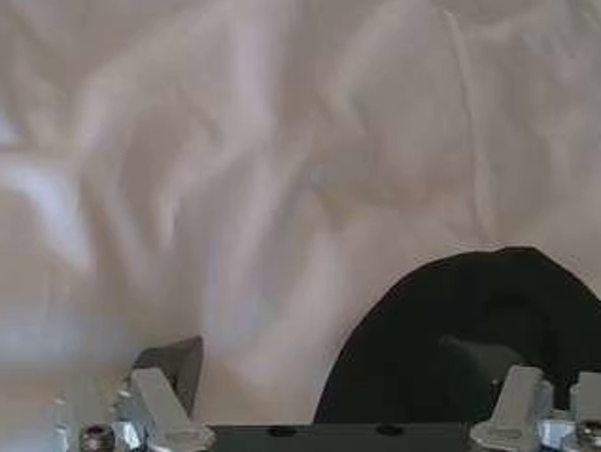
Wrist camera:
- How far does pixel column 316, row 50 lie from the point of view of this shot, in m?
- It's 0.366 meters away.
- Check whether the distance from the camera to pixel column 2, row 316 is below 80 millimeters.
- No
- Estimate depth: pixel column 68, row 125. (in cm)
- The depth is 23.7 centimeters.
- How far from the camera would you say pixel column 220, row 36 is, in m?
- The camera is 0.324 meters from pixel column 220, row 36.
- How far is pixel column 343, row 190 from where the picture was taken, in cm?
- The camera is 29.8 centimeters from pixel column 343, row 190.
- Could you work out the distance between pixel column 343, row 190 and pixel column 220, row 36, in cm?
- Around 9.0 centimeters.
